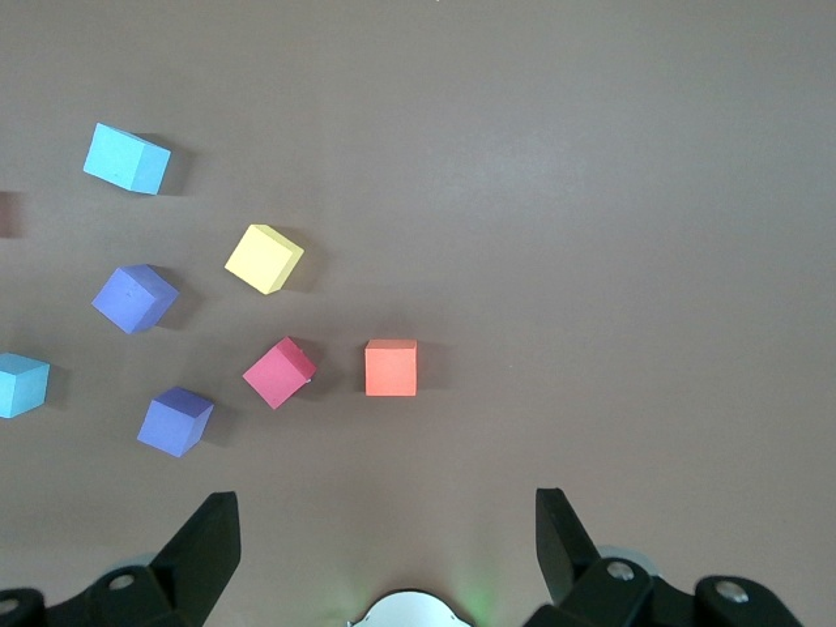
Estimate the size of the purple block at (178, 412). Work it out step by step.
True span ≈ 8.1 cm
Opposite edges: (163, 449), (188, 390)
Apparent span = √((188 − 163)² + (449 − 390)²) = 64 px
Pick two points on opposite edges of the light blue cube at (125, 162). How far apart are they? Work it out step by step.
True span ≈ 6.1 cm
Opposite edges: (118, 186), (134, 137)
Apparent span = √((134 − 118)² + (186 − 137)²) = 52 px
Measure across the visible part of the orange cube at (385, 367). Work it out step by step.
True span ≈ 6.1 cm
Opposite edges: (366, 367), (416, 367)
Apparent span = 416 − 366 = 50 px
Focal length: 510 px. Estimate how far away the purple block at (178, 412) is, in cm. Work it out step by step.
Distance = focal length × true span ÷ apparent span = 510 × 8.1 ÷ 64 = 64.5 cm
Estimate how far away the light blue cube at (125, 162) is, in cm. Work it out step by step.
Distance = focal length × true span ÷ apparent span = 510 × 6.1 ÷ 52 = 59.8 cm
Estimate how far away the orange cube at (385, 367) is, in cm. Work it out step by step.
Distance = focal length × true span ÷ apparent span = 510 × 6.1 ÷ 50 = 62.2 cm
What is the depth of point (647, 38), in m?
0.609
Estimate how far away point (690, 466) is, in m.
0.700
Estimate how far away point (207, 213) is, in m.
0.657
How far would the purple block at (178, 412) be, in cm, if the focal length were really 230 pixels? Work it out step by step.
Distance = focal length × true span ÷ apparent span = 230 × 8.1 ÷ 64 = 29.1 cm
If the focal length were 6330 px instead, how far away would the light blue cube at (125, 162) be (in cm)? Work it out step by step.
Distance = focal length × true span ÷ apparent span = 6330 × 6.1 ÷ 52 = 742.6 cm
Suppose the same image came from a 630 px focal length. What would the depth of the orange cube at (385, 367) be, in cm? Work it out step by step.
Distance = focal length × true span ÷ apparent span = 630 × 6.1 ÷ 50 = 76.9 cm
